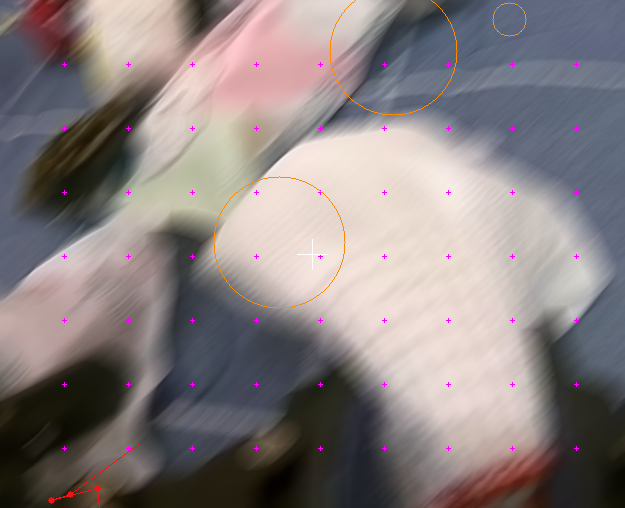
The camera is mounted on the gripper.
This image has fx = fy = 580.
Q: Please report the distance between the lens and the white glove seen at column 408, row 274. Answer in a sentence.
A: From where the picture was taken, the white glove seen at column 408, row 274 is about 0.097 m away.
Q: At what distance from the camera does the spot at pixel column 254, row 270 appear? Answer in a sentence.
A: The camera is separated from the spot at pixel column 254, row 270 by 0.108 m.
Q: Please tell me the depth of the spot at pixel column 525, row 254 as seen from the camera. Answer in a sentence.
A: Relative to the camera, the spot at pixel column 525, row 254 sits at a depth of 0.109 m.
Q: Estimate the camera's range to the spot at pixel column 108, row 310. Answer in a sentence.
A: The spot at pixel column 108, row 310 sits 0.167 m from the camera.
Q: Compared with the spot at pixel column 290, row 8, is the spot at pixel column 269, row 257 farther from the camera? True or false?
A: false
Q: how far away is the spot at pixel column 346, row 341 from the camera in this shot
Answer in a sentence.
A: The estimated depth of the spot at pixel column 346, row 341 from the camera is 0.097 m.
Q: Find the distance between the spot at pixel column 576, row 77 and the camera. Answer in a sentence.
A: The camera is separated from the spot at pixel column 576, row 77 by 0.176 m.
